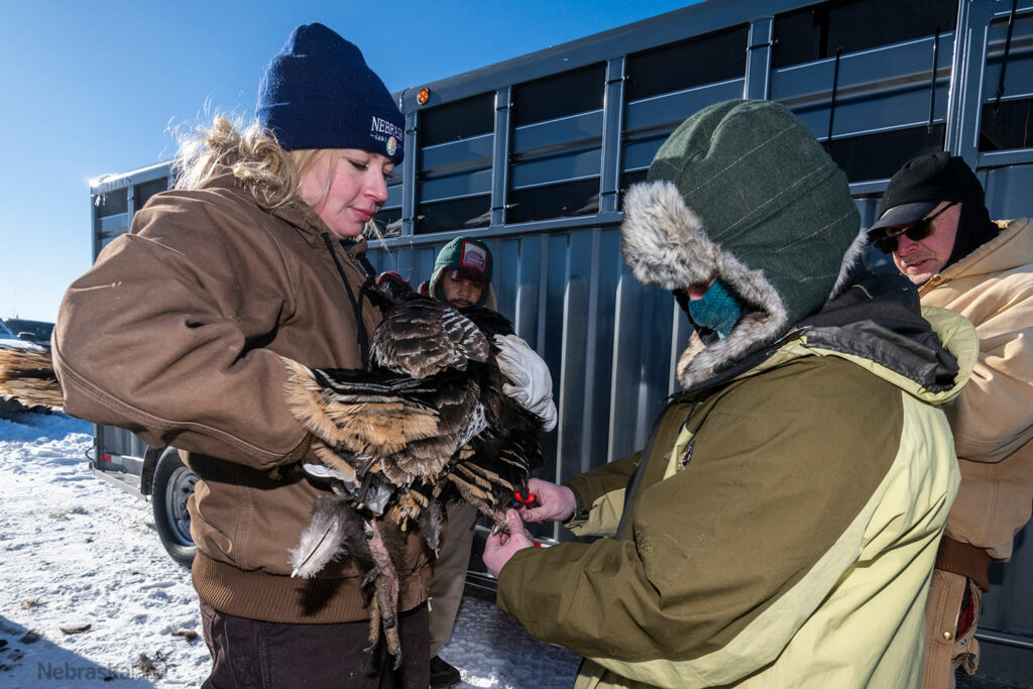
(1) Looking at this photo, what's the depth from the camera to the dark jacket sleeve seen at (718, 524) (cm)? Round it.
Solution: 68
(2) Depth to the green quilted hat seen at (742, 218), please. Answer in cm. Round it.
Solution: 76
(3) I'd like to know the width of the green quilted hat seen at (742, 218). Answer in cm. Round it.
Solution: 29
